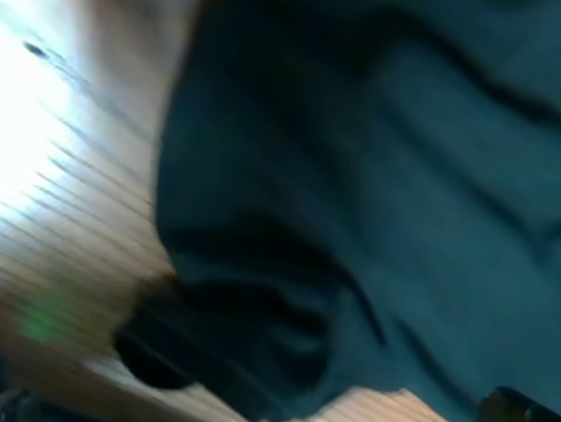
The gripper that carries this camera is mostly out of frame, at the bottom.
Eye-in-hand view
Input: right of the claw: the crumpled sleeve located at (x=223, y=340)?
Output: no
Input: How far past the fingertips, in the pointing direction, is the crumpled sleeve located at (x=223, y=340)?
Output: about 9.2 centimeters
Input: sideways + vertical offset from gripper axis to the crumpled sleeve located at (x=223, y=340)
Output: 1.3 centimeters left; 5.5 centimeters down
